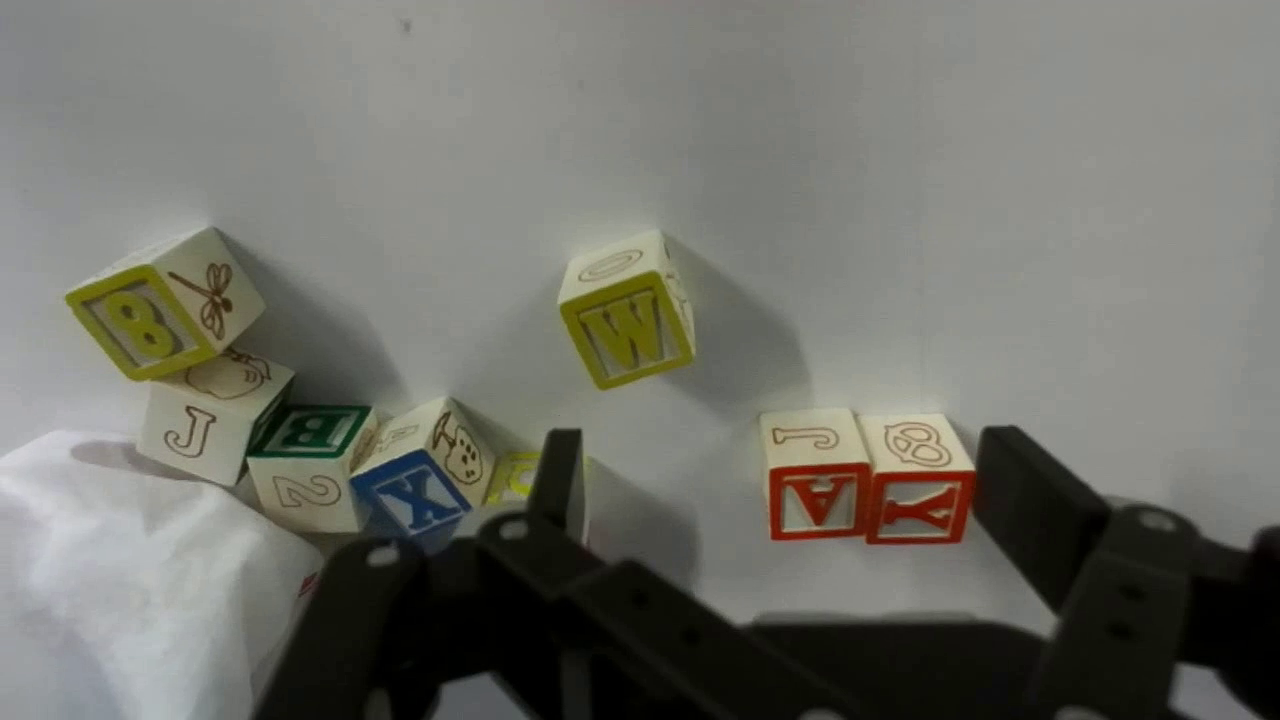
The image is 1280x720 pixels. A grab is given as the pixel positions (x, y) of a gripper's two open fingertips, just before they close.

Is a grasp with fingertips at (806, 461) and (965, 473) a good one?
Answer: No

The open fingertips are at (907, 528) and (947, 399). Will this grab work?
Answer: Yes

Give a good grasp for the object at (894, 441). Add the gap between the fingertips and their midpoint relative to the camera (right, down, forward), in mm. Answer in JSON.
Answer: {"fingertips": [[736, 472], [968, 483]], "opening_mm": 78, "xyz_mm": [70, 38, 247]}

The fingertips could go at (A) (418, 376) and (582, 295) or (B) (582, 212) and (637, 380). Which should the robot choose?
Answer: B

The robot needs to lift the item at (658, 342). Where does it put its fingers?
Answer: [[551, 323], [716, 268]]

